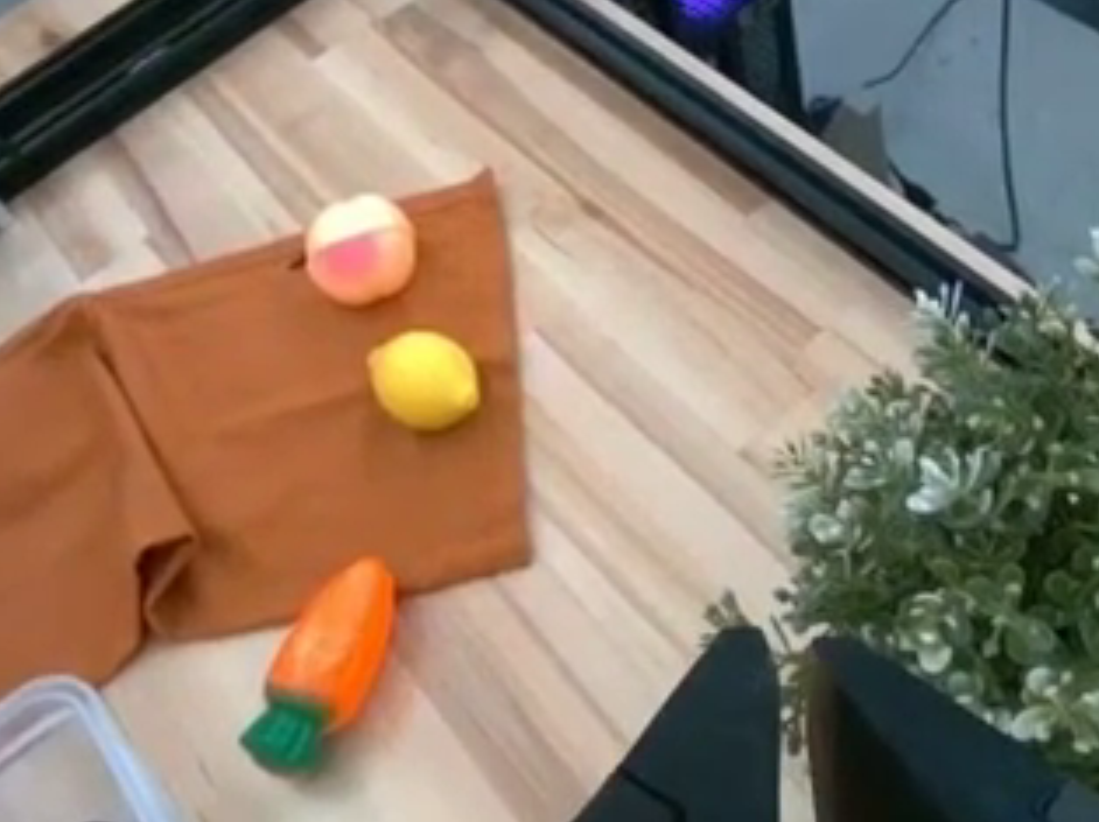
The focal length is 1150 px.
Measured across, the red-yellow round fruit near (358, 232) comes to 5.1 cm.
The estimated width of the lemon near (421, 362) is 4.5 cm.
The lemon near (421, 362) is at a depth of 50.5 cm.
